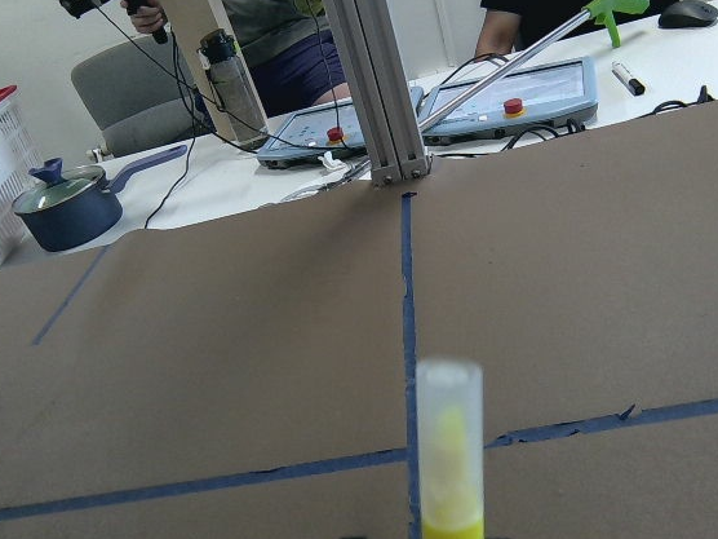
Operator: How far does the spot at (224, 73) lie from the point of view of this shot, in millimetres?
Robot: 1176 mm
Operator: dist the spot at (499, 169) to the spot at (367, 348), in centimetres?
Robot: 28.7 cm
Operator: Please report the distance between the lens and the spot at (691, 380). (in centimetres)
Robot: 36.2 cm
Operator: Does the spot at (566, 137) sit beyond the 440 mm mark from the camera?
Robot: Yes
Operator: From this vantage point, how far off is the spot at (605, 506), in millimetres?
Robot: 316 mm
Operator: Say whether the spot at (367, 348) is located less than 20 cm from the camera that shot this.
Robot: No
